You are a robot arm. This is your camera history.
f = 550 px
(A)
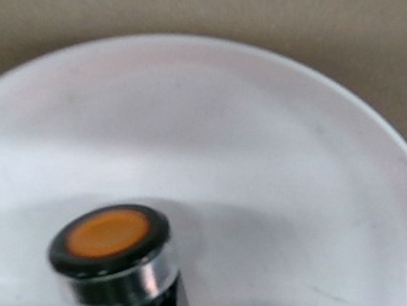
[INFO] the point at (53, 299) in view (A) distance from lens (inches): 7
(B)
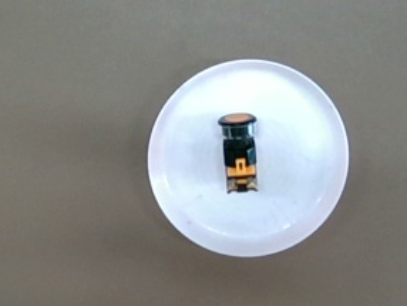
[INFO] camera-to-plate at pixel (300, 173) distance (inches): 21
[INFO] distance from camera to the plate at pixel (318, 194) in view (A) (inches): 7
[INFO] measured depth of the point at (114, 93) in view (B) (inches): 20
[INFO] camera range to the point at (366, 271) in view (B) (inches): 21
